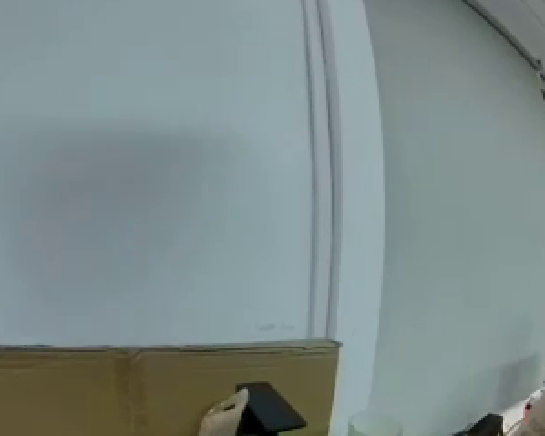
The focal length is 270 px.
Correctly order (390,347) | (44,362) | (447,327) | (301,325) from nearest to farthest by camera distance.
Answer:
(44,362) → (301,325) → (390,347) → (447,327)

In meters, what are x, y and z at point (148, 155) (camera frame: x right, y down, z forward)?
(-0.172, -0.095, 0.382)

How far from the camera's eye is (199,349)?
33.2 cm

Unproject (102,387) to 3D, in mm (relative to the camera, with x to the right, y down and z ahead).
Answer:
(-225, 212, 271)

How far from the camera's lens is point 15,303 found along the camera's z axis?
10.79 inches

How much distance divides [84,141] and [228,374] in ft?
1.289

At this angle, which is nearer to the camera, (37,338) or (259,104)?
(37,338)

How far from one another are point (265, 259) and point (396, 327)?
464mm

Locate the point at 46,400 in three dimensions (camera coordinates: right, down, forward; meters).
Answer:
(-0.307, 0.225, 0.239)

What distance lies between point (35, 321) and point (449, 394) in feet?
3.654

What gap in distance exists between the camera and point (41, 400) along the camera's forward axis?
9.31 inches

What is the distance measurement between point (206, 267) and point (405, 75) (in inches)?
32.93

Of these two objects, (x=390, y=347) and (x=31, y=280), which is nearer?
(x=31, y=280)

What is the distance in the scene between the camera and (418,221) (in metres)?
0.731

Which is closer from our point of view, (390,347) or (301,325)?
(301,325)

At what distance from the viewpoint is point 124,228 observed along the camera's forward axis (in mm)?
352

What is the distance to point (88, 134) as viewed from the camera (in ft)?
1.172

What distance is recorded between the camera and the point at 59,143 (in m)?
0.340

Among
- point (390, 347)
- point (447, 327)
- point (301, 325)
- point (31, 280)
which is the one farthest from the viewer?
point (447, 327)

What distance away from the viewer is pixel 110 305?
32.3cm

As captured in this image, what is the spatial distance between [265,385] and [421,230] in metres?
0.636

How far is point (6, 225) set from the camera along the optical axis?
0.957ft

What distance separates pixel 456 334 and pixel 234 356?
780mm
